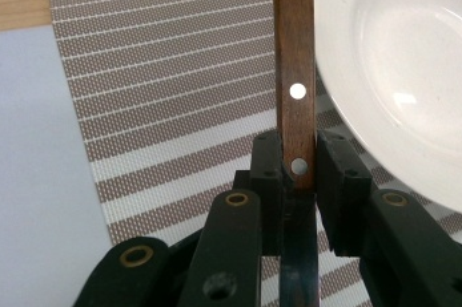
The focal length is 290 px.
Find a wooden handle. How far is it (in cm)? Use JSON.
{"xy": [290, 124], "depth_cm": 9.8}
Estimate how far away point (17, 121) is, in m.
0.149
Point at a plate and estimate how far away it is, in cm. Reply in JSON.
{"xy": [434, 61], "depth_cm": 20.9}
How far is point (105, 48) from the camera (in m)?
0.168
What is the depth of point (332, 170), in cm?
8.3
